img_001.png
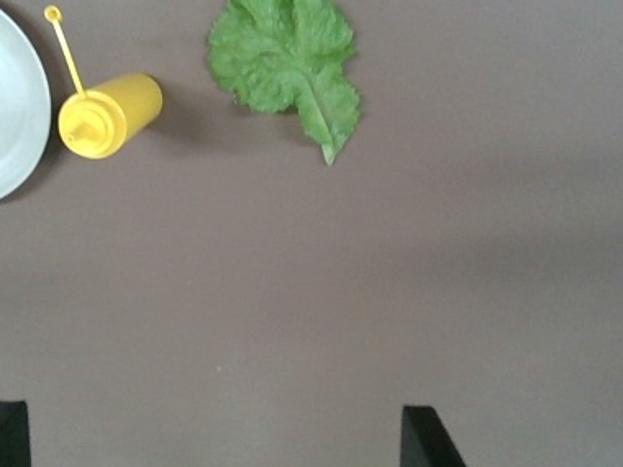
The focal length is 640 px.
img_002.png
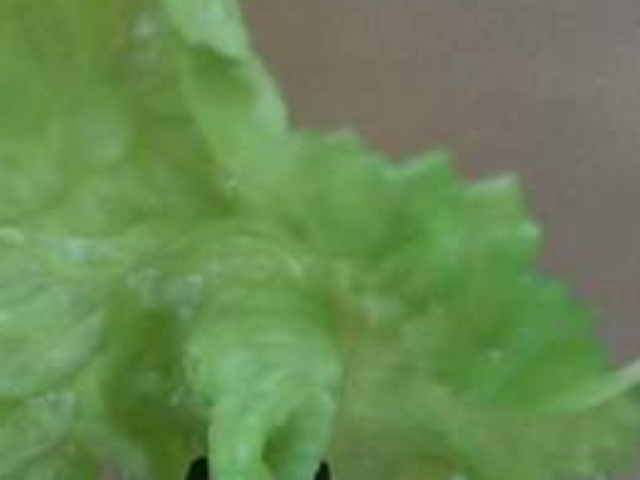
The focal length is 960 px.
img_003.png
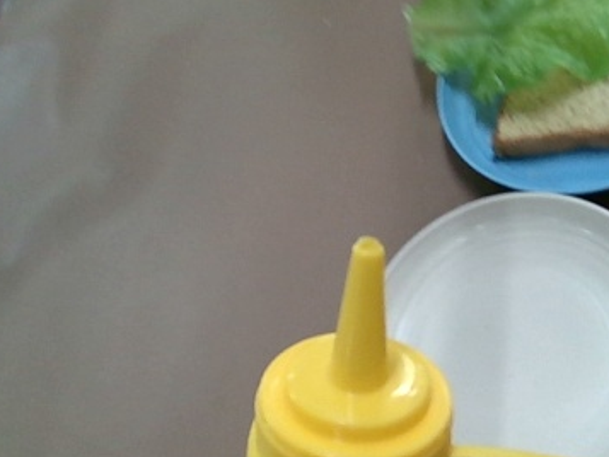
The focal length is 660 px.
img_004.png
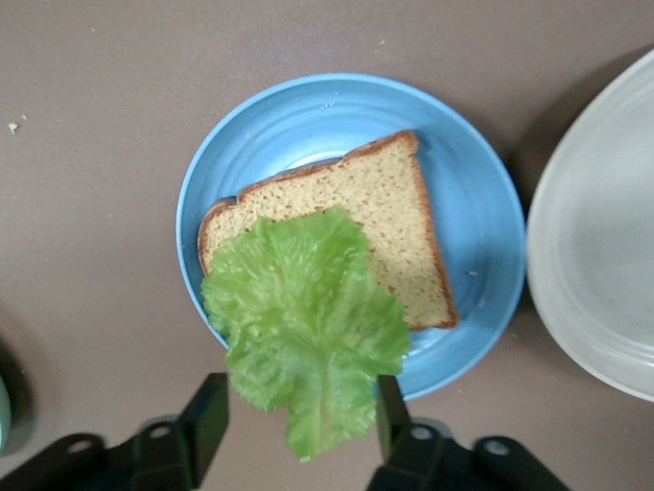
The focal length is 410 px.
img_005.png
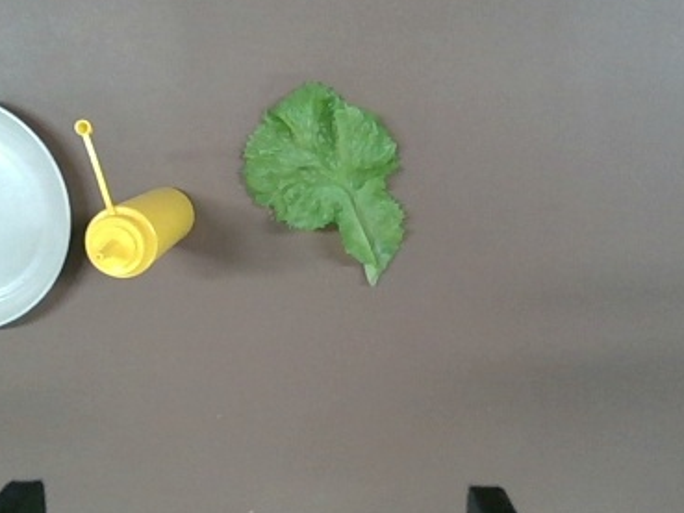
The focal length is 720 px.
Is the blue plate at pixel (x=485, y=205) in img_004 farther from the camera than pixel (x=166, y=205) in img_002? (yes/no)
Yes.

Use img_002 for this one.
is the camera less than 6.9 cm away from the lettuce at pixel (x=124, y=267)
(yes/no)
No.

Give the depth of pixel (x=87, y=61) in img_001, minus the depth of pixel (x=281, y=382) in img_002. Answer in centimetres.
40.8 cm.

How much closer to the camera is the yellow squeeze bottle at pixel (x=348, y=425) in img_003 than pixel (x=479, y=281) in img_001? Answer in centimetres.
50.6 cm.

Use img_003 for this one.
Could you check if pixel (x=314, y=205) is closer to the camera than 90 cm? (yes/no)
Yes.

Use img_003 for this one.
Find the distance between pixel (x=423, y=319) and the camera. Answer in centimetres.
42.6 cm.

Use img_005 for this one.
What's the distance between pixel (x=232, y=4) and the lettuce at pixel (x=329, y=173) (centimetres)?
15.6 cm.

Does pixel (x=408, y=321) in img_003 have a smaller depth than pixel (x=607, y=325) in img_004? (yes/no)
No.

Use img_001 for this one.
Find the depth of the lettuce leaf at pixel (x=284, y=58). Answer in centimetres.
53.5 cm.

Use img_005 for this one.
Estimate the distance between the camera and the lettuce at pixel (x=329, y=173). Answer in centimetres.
57.8 cm.

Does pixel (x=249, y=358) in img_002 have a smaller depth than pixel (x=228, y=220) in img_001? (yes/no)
Yes.

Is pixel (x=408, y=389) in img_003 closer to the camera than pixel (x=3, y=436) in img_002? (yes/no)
Yes.

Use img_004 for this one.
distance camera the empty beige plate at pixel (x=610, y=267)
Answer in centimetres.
21.7 cm.

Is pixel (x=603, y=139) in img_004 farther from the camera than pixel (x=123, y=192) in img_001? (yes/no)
No.

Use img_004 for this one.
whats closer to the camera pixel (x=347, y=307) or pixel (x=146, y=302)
Pixel (x=347, y=307).

